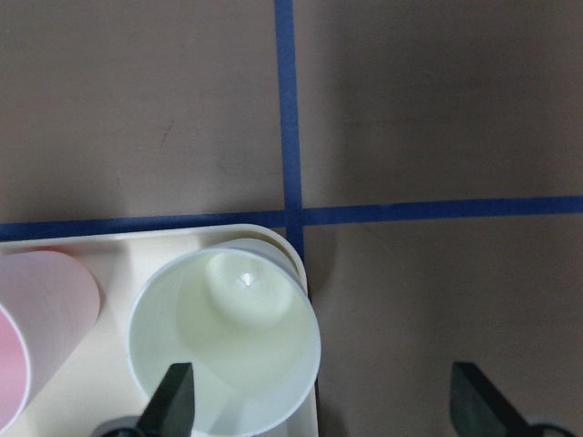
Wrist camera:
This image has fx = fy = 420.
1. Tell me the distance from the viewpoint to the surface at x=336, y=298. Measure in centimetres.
I'd estimate 24.8 centimeters.
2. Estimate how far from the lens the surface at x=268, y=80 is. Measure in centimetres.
Roughly 23.2 centimeters from the viewpoint.
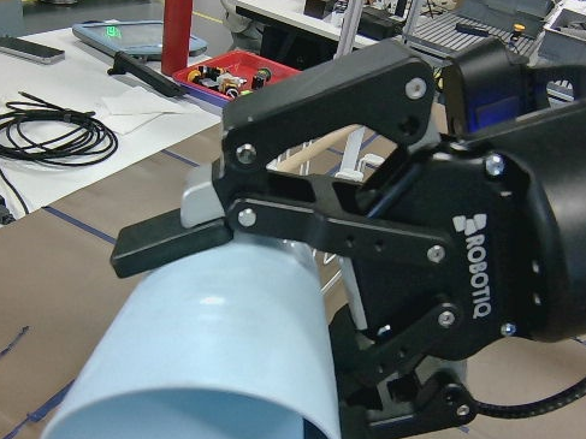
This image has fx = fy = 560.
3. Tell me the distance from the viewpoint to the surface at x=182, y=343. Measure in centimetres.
I'd estimate 13.0 centimeters.
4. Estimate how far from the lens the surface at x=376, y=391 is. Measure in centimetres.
Roughly 20.2 centimeters from the viewpoint.
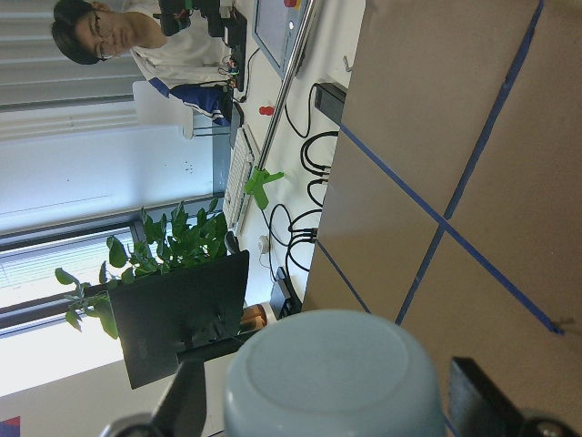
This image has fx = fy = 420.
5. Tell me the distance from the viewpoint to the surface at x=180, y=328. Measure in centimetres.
I'd estimate 105.4 centimeters.
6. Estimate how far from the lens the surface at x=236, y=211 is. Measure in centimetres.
Roughly 139.8 centimeters from the viewpoint.
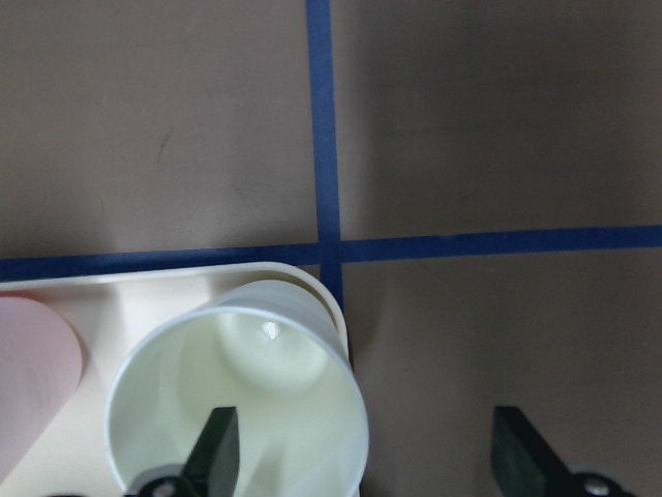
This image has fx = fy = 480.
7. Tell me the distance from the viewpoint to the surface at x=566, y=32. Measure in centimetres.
I'd estimate 19.8 centimeters.
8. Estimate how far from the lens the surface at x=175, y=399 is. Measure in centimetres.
Roughly 18.0 centimeters from the viewpoint.
